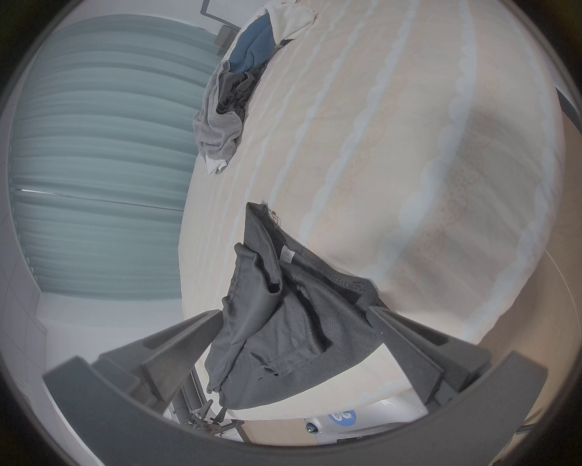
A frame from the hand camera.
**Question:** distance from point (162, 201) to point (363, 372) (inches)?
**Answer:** Just about 73.7 in.

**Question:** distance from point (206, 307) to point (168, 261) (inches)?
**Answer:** Just about 74.2 in.

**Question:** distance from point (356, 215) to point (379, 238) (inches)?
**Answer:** Just about 1.0 in.

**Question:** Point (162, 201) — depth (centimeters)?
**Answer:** It's 130.5 cm away.

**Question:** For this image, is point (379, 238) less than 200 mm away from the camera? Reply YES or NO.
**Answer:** YES

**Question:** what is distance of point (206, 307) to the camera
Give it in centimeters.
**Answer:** Roughly 43.3 cm from the viewpoint.

